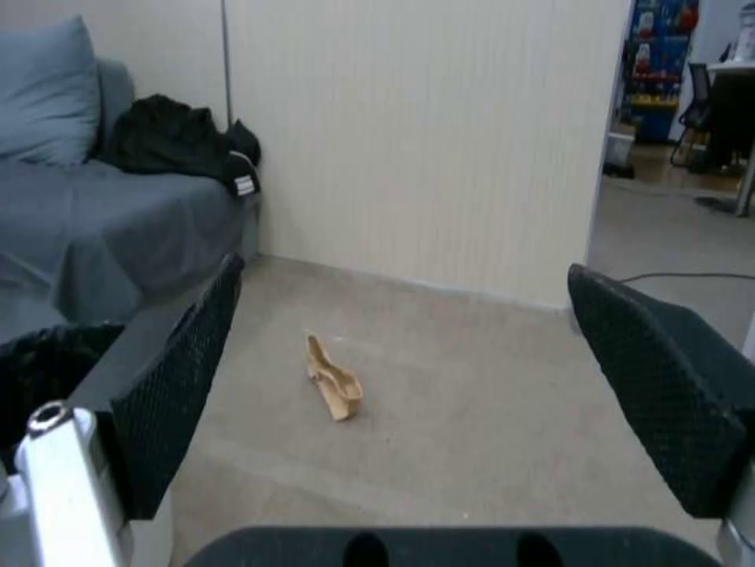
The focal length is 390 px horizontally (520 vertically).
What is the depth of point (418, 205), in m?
1.384
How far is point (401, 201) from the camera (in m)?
1.395
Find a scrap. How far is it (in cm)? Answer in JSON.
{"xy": [334, 388], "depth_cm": 88.2}
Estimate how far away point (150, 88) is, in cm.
151.3
